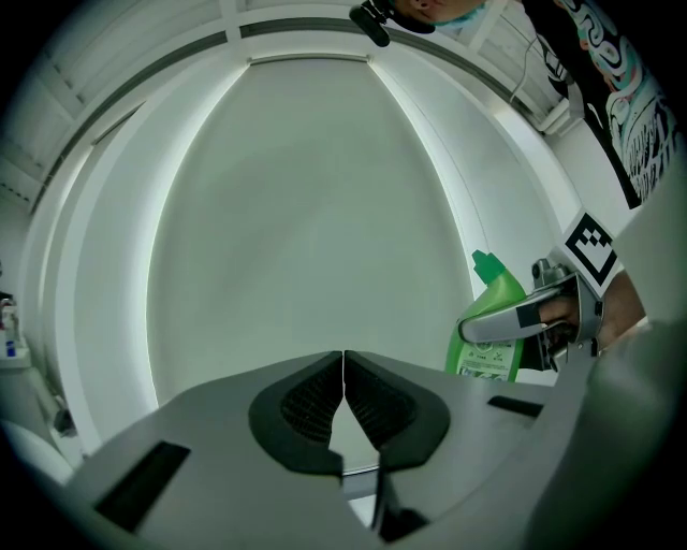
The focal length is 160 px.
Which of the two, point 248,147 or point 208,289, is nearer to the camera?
point 208,289

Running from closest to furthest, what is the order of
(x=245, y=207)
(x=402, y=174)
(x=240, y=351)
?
1. (x=240, y=351)
2. (x=245, y=207)
3. (x=402, y=174)

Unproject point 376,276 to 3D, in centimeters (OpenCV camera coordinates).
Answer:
(6.2, 0.4, 30.7)

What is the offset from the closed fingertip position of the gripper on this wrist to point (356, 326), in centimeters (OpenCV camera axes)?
(1.5, 4.1, 17.7)

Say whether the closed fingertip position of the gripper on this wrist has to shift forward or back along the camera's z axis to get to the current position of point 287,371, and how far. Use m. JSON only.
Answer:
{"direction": "back", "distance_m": 0.038}

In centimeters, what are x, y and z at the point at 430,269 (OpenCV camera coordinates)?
(18.5, -1.1, 32.3)

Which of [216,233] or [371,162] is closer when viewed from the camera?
[216,233]

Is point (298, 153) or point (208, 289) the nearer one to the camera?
point (208, 289)

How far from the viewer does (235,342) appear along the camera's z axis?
258mm

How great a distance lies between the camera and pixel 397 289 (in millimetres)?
307

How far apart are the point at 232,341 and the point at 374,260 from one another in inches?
12.36

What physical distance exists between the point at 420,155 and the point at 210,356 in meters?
0.727

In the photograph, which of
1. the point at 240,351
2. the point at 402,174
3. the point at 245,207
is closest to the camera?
the point at 240,351

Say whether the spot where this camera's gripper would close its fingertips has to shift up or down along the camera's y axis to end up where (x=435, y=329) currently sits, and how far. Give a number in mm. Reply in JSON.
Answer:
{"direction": "down", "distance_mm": 60}

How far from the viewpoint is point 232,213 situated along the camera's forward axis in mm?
302

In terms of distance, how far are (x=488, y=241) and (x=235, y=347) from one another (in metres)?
0.584

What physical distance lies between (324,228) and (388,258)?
14.0 cm

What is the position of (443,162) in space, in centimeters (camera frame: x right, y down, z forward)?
(29.7, -33.3, 38.2)

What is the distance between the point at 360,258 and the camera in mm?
311

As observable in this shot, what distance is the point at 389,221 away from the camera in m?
0.333

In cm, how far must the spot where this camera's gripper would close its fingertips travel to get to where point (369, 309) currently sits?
18.9

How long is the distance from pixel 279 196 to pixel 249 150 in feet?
0.660

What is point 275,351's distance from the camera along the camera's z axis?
0.865ft

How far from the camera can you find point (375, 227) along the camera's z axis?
327mm

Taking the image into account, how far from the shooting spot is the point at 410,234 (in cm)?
33.3

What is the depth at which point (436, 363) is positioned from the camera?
0.948ft

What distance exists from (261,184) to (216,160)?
0.199 meters
